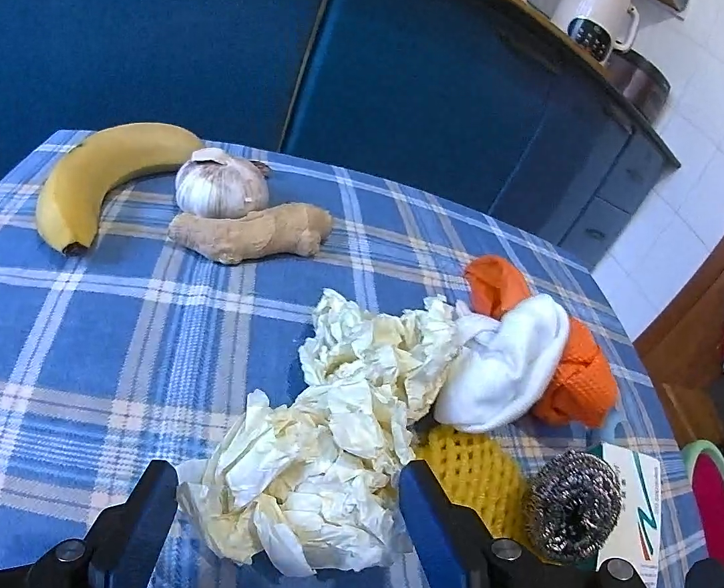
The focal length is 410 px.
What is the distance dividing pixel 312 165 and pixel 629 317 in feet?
4.446

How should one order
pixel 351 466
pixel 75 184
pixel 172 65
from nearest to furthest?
1. pixel 351 466
2. pixel 75 184
3. pixel 172 65

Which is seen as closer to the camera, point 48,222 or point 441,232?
point 48,222

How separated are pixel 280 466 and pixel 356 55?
19.54 inches

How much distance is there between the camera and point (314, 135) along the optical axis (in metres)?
0.519

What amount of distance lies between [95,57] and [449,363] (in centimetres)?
43.5

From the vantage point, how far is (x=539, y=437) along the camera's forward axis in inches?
7.94

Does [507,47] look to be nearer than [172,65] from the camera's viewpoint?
No

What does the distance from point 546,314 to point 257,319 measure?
5.00 inches

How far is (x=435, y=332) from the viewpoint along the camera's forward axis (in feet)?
0.511

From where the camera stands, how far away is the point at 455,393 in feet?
0.510

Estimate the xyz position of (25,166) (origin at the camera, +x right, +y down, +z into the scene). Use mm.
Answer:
(-232, -106, 214)

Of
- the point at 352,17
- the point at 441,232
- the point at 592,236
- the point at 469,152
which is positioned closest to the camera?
the point at 441,232

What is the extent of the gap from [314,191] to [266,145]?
0.837 ft

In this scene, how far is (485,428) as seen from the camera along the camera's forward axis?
0.504 feet

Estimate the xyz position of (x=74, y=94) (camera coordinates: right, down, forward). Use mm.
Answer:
(-286, -230, 323)

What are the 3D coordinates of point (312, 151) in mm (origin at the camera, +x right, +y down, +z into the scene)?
(-60, -195, 536)

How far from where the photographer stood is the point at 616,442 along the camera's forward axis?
0.747 feet

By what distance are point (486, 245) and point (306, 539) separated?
0.948ft

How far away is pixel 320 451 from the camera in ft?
0.379

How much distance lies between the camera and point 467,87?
1.847 feet

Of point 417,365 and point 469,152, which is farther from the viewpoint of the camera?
point 469,152

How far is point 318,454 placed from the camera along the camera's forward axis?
11.5cm
